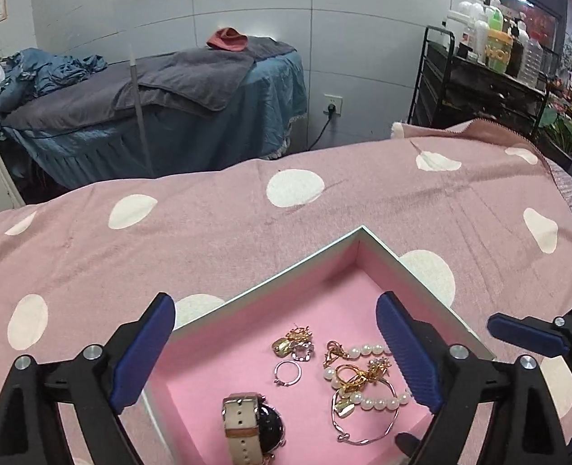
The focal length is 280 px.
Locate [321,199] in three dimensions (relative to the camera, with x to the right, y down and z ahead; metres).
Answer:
(0.039, -0.037, 0.304)

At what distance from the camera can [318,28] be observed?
3.153ft

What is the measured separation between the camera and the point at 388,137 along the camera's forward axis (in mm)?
1236

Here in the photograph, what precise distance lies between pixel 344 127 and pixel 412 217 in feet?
3.716

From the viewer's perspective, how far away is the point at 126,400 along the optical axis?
6.1 cm

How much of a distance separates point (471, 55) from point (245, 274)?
2.620ft

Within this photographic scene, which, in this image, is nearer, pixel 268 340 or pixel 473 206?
pixel 268 340

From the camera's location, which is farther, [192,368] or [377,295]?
[377,295]

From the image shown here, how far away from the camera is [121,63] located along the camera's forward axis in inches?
45.28

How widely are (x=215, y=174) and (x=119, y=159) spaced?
67.5 centimetres

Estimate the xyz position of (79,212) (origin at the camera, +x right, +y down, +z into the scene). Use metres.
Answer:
(-0.273, -0.023, 0.294)

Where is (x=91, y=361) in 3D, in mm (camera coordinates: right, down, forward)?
(-59, 41, 63)

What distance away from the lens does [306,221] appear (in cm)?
28.2

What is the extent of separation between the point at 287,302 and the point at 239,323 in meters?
0.043

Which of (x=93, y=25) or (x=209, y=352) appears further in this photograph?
(x=93, y=25)

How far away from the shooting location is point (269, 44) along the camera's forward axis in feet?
2.691

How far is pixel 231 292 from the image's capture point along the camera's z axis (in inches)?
9.31

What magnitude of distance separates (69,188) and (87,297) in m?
1.157

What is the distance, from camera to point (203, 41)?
1116 millimetres

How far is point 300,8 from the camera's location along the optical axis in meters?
0.912

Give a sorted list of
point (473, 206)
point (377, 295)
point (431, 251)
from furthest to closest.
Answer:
point (473, 206)
point (431, 251)
point (377, 295)

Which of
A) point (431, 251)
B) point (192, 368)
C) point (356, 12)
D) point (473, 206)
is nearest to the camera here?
point (192, 368)

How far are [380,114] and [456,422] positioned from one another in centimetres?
133.9
